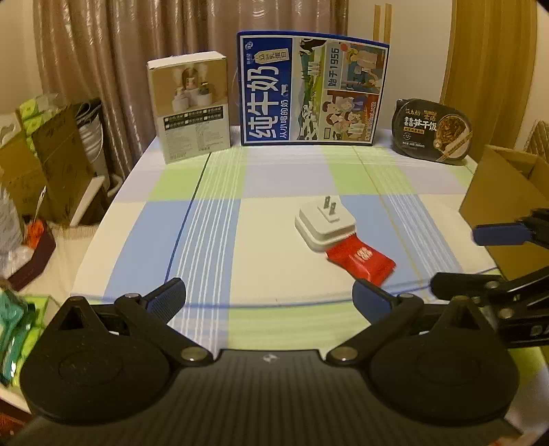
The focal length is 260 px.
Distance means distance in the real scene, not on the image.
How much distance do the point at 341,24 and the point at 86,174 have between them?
4.831ft

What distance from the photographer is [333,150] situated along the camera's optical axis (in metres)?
0.483

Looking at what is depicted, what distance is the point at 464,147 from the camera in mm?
439

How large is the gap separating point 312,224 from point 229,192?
145 millimetres

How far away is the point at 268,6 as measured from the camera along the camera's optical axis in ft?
3.111

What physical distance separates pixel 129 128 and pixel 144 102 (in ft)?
0.574

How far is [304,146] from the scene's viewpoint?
492 mm

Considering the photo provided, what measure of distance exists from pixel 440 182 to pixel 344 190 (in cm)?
21.6

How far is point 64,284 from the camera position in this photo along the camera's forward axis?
52.7cm

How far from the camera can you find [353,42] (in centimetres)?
35.7

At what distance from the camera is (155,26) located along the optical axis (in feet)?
2.992

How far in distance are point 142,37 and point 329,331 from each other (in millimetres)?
1448

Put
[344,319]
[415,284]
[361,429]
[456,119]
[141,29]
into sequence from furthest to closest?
[141,29] → [456,119] → [415,284] → [344,319] → [361,429]

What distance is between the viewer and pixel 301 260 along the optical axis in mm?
282

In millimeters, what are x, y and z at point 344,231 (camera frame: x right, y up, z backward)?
(85, -14, -285)

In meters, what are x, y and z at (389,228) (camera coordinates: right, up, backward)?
(0.162, -0.013, -0.320)

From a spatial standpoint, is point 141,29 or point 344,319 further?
point 141,29

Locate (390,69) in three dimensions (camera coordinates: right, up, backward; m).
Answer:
(0.447, 0.554, -0.757)

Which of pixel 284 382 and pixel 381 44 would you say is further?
pixel 381 44

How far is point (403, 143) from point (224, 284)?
446 millimetres

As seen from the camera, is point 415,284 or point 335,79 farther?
point 335,79

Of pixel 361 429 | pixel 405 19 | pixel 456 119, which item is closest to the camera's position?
pixel 361 429

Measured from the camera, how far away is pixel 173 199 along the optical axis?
361mm
